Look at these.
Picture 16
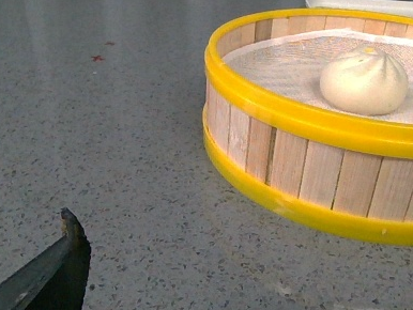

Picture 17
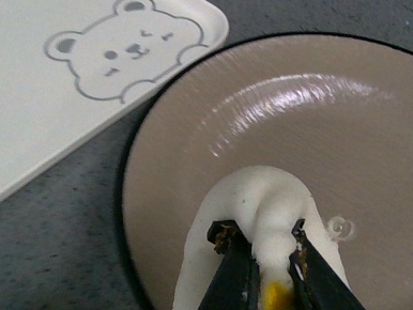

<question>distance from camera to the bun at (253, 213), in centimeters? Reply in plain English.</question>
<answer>The camera is separated from the bun at (253, 213) by 8.9 centimetres.</answer>
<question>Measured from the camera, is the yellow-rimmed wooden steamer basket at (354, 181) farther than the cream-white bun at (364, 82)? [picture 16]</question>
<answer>No.</answer>
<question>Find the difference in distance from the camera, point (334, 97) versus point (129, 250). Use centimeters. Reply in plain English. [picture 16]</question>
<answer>Relative to point (129, 250), point (334, 97) is further back by 7.1 centimetres.</answer>
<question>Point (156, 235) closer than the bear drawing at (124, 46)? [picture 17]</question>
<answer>Yes.</answer>
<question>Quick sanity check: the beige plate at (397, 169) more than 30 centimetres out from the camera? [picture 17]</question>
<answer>No.</answer>
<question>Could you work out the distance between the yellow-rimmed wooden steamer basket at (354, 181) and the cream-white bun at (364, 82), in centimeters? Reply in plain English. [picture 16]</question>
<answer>The segment joining the yellow-rimmed wooden steamer basket at (354, 181) and the cream-white bun at (364, 82) has a length of 9.2 centimetres.</answer>
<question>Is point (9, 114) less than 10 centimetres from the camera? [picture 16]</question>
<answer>No.</answer>
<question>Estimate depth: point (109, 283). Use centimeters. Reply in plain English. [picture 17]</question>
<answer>The camera sees point (109, 283) at a depth of 22.2 centimetres.</answer>
